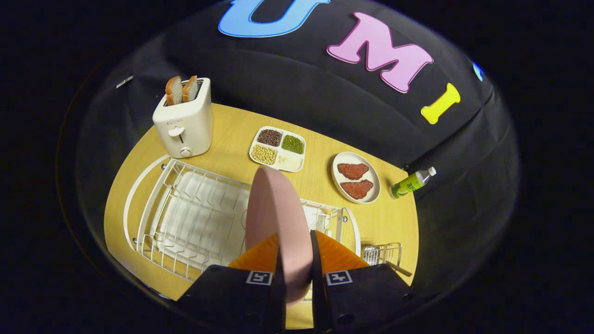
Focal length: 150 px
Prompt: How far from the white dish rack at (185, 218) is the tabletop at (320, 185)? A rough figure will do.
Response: 35 centimeters

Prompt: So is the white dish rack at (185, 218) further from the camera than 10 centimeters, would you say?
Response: yes

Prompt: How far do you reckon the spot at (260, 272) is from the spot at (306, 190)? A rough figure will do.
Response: 34 centimeters

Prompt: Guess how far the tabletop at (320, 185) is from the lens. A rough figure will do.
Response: 42 centimeters

